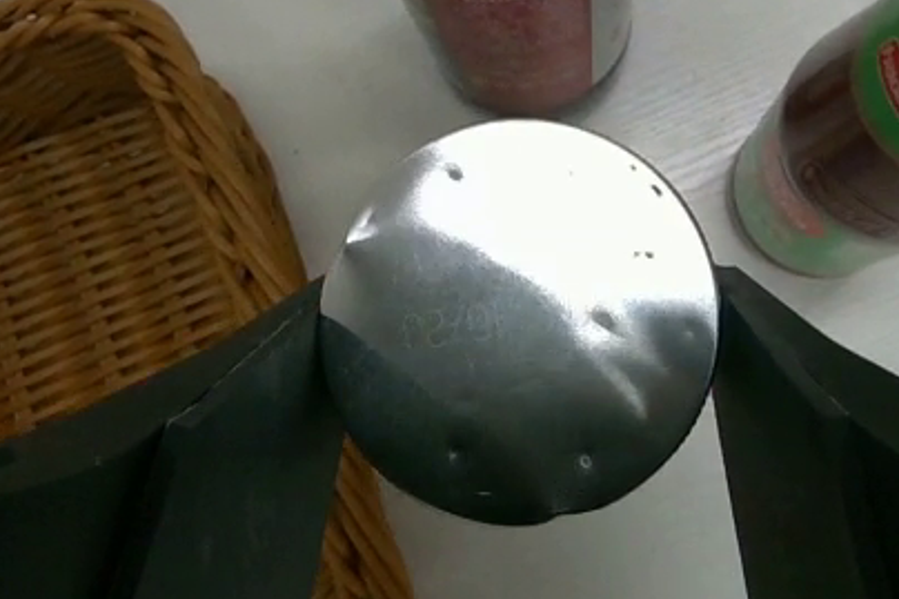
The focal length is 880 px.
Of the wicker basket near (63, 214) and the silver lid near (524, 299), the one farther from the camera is the wicker basket.
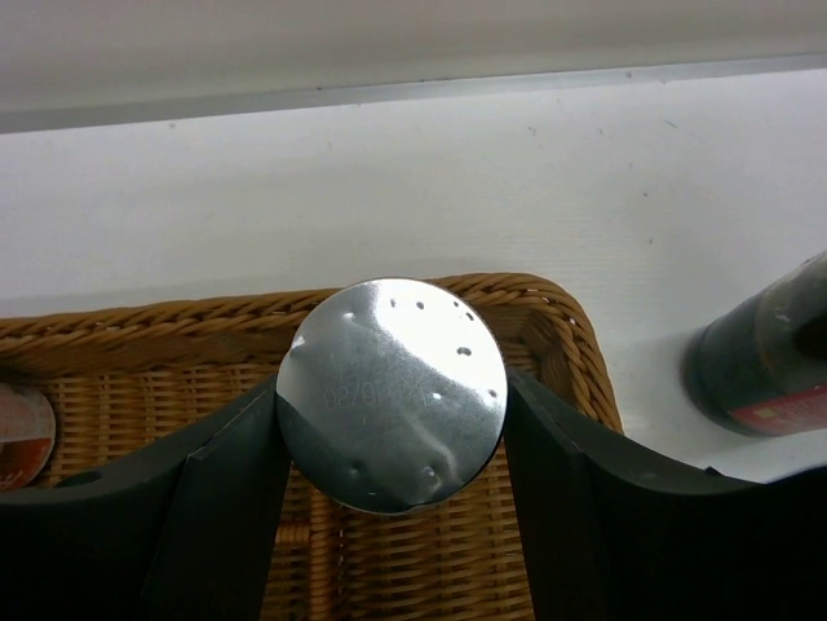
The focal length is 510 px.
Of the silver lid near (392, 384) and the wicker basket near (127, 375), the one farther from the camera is the wicker basket.
